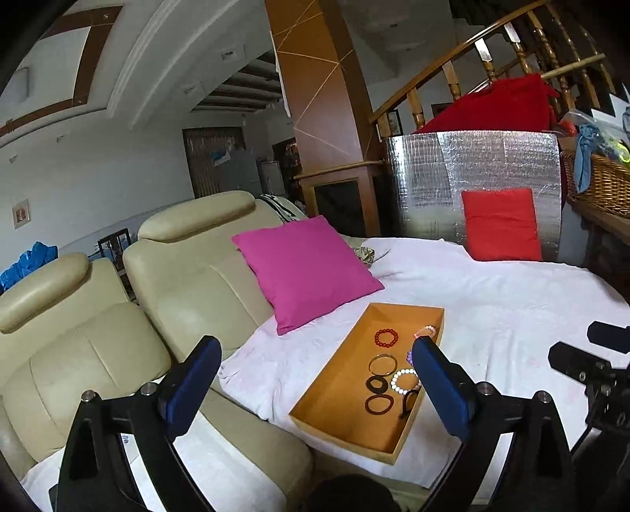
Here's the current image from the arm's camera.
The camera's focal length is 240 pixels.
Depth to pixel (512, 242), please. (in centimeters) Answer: ~81.6 cm
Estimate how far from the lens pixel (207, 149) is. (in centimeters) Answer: ~404.8 cm
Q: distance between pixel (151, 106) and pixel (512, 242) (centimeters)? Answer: ~433.3 cm
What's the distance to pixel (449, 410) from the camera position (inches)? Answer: ~2.8 in
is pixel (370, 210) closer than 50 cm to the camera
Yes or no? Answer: no
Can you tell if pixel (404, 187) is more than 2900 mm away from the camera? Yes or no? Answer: no
